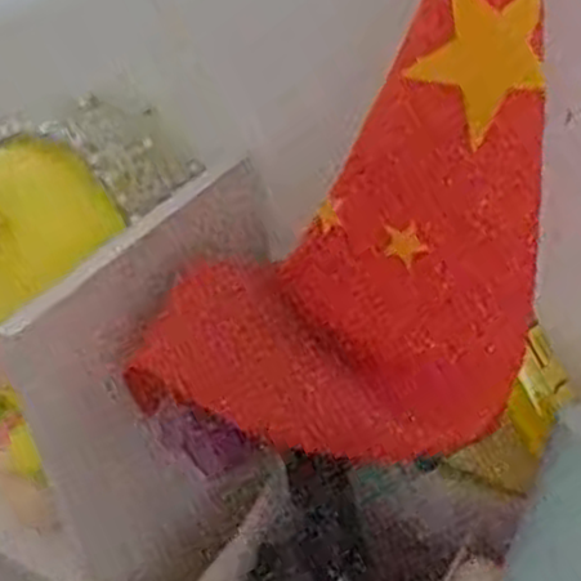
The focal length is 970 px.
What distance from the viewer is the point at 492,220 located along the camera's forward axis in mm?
319

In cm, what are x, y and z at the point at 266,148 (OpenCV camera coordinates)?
(-1.4, -8.0, 56.8)

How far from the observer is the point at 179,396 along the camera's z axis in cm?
37.3

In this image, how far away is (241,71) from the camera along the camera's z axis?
516mm

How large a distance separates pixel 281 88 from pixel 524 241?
247mm

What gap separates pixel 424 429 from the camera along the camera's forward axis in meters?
0.365

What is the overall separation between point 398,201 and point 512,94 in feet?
0.149

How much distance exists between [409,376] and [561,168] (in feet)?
0.388

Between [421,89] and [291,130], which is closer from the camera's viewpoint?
[421,89]

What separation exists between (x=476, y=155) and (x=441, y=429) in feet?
0.364

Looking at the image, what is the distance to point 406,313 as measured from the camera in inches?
13.49

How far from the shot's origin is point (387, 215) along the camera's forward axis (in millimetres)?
316

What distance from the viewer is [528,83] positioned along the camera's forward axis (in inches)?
11.70

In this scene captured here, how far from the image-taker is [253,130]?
1.805 ft

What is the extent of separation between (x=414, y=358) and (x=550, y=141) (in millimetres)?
111

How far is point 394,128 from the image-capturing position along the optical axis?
12.14 inches

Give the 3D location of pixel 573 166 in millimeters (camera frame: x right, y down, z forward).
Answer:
(116, -50, 412)

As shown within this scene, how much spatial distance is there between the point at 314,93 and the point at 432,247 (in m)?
0.249

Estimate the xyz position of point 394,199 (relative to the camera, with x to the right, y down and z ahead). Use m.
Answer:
(0.033, -0.028, 0.312)
